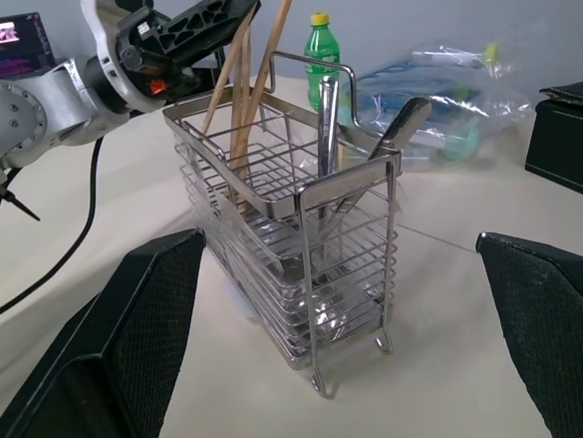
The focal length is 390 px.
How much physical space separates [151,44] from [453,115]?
385mm

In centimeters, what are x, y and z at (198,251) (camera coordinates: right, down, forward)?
(-2.3, 0.8, 9.6)

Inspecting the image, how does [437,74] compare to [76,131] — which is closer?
[76,131]

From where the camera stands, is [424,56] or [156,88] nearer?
[156,88]

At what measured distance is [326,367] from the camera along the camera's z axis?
0.857 ft

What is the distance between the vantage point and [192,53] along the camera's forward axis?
269 millimetres

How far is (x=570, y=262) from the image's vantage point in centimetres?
7.2

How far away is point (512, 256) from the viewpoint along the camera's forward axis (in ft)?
0.279

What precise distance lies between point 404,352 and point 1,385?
0.297 meters

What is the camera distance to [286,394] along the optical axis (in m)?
0.256

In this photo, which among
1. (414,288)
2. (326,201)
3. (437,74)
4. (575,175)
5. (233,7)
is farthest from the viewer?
(437,74)

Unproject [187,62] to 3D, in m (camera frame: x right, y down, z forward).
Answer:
(-0.073, -0.110, 0.274)

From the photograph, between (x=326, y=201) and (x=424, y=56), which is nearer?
(x=326, y=201)

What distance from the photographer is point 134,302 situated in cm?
6.4

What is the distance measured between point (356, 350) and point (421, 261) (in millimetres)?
118

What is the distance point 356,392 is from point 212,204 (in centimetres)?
16.3

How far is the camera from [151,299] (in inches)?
2.69

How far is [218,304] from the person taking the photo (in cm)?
33.2

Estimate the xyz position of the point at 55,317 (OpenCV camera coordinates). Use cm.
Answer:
(-20.6, 8.6, 33.5)

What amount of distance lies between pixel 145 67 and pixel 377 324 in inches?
9.32

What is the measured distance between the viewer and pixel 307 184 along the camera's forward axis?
18.8 cm

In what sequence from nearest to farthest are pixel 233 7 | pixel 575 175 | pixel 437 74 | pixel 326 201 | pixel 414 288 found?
pixel 326 201
pixel 233 7
pixel 414 288
pixel 575 175
pixel 437 74

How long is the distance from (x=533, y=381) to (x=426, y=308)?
0.774 ft
